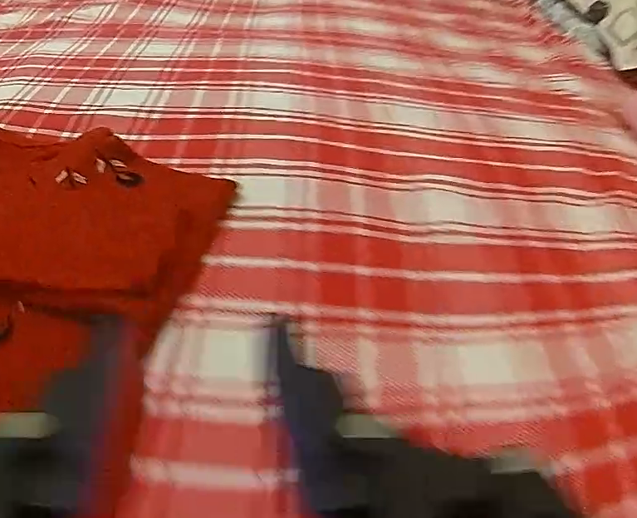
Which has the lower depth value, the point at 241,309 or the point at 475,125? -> the point at 241,309
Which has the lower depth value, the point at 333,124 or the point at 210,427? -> the point at 210,427
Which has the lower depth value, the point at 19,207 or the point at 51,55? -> the point at 19,207
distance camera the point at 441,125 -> 55.2 centimeters
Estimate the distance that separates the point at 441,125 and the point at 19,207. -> 43.9 centimeters
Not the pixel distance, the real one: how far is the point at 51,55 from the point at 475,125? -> 56.0 centimeters
